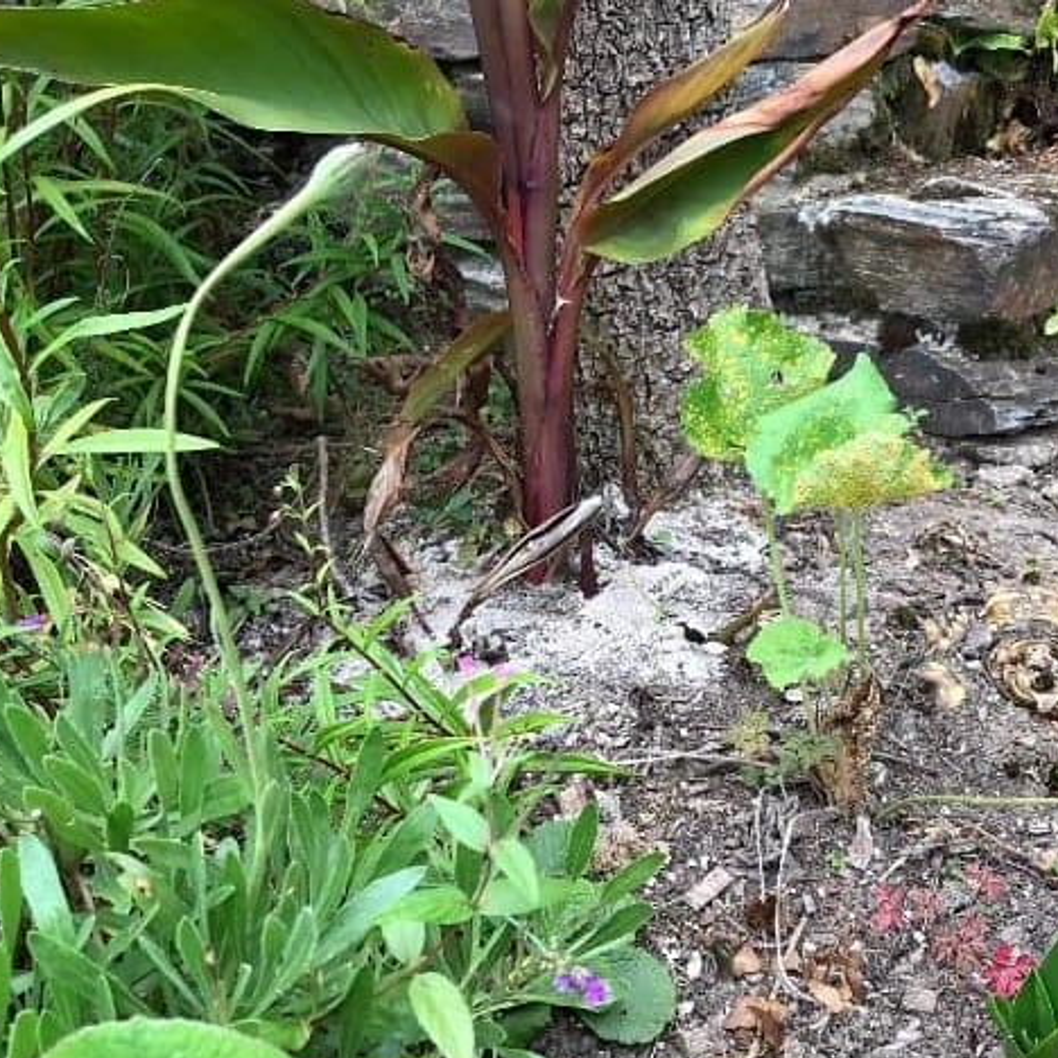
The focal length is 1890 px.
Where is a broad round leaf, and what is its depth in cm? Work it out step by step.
Position in the image: (747, 378)
Edge pixels: (688, 441), (792, 328)
Apparent span = sqrt((792 - 688)**2 + (441 - 328)**2) = 154 px
Real span ~ 10.6 cm
Depth = focal length * real span / apparent span = 1890 * 10.6 / 154 = 130.1 cm
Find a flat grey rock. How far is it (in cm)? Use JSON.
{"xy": [986, 392], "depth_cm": 189.1}
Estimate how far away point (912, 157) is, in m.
2.125
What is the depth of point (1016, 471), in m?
1.873
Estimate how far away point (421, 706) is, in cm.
123.6
